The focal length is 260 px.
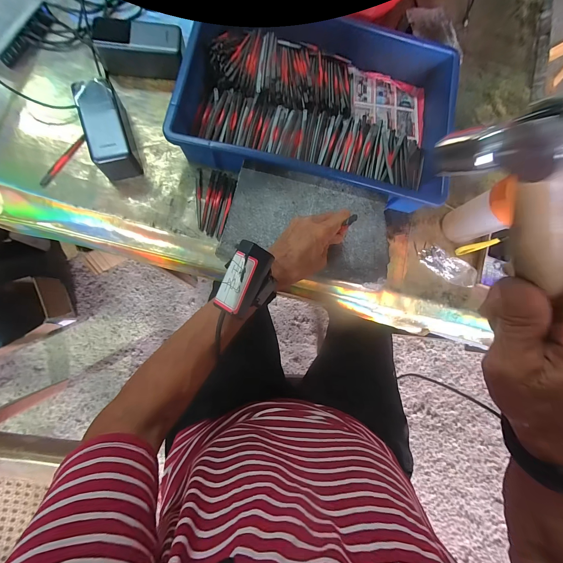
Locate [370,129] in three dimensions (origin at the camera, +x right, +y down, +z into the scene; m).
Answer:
(0.147, -0.251, 0.426)

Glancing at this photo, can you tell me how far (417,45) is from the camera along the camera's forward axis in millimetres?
436

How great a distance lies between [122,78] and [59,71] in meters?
0.091

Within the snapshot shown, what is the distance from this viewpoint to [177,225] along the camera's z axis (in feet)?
1.334

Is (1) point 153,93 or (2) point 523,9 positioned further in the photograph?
(2) point 523,9

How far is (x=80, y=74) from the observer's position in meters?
0.410

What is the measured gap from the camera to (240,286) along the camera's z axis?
236 millimetres

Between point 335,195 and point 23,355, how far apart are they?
1.040m

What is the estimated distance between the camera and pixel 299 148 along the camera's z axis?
0.420 metres

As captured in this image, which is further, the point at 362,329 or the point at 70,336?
the point at 70,336

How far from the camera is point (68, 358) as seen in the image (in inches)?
32.49

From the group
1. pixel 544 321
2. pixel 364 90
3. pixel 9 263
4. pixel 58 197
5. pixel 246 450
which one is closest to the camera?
pixel 544 321

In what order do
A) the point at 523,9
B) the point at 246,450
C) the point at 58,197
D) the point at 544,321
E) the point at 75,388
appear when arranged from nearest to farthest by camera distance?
the point at 544,321, the point at 246,450, the point at 58,197, the point at 523,9, the point at 75,388

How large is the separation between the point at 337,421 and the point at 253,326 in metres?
0.221

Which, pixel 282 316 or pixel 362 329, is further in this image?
pixel 282 316

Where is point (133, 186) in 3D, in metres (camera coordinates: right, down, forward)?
(-0.233, -0.149, 0.406)

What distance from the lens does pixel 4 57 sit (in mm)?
394

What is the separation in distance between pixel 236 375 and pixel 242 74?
50.6 cm

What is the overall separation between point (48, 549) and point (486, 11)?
97.9 centimetres

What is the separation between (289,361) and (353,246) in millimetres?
650

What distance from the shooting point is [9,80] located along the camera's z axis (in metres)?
0.411

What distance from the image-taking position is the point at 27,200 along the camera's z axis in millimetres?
384

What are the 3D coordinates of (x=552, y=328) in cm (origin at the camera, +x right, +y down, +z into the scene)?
(14.4, 2.5, 13.7)
